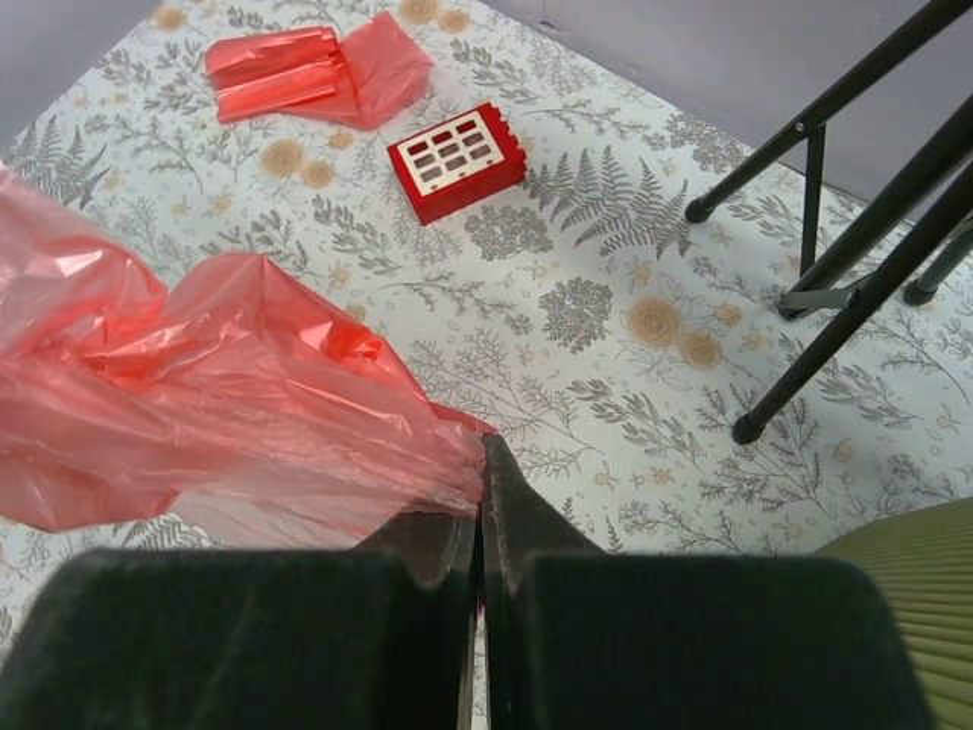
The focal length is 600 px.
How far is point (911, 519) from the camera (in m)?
0.343
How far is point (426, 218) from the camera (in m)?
0.497
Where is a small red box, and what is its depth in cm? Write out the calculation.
Location: (467, 158)
Edges: (405, 186), (515, 137)
Apparent size = √((515 - 405)² + (186 - 137)²) = 120 px
True size ≈ 9.8 cm
Depth = focal length · true size / apparent size = 600 · 9.8 / 120 = 49.0 cm
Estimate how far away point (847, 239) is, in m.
0.348
